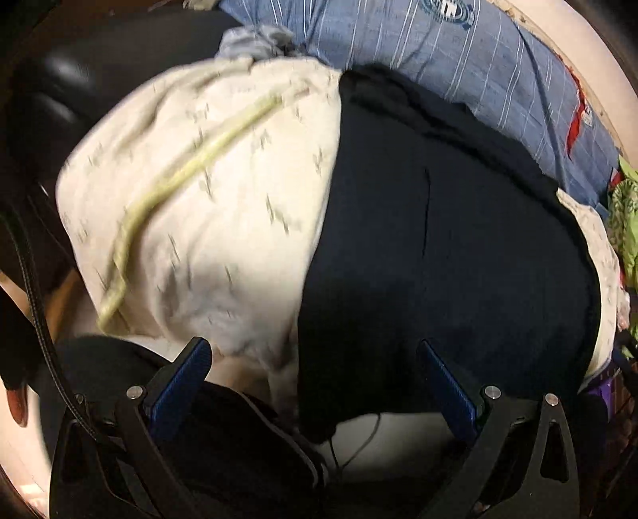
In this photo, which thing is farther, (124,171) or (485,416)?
(124,171)

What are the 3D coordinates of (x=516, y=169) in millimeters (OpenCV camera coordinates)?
(266, -127, 231)

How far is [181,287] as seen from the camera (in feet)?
0.47

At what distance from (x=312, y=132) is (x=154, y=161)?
11.9cm

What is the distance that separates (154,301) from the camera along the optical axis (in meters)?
0.15

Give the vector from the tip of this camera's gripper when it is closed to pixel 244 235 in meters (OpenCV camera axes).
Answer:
(-0.041, -0.052, 0.009)

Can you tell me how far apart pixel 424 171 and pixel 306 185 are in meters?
0.12

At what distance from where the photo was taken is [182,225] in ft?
0.44

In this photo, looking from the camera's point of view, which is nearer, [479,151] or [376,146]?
[376,146]

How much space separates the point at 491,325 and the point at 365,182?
14.9 cm

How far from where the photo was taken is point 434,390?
3.29 inches

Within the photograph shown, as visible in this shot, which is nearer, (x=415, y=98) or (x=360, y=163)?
(x=360, y=163)

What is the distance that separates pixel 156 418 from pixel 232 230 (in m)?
0.11

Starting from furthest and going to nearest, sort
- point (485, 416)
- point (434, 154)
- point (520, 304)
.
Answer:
point (434, 154) → point (520, 304) → point (485, 416)

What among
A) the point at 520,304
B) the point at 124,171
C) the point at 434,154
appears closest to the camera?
the point at 124,171

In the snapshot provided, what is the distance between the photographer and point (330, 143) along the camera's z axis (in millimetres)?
175

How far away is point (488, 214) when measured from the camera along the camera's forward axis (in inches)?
7.64

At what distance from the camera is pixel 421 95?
0.25m

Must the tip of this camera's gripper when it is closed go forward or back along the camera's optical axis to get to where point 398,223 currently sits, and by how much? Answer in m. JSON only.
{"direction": "forward", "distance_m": 0.042}

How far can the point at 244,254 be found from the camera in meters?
0.14

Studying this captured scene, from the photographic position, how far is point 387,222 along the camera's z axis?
0.560 ft

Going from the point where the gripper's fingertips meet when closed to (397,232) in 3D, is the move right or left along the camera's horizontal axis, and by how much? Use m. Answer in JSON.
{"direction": "right", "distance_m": 0.058}

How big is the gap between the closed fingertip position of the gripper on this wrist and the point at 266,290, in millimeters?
39

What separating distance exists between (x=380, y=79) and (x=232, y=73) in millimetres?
182

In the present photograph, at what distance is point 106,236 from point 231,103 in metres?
0.14

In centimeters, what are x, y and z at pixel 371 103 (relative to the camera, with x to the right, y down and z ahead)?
(5.9, -17.5, 22.2)

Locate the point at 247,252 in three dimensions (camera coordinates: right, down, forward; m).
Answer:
(-0.040, -0.007, 0.140)
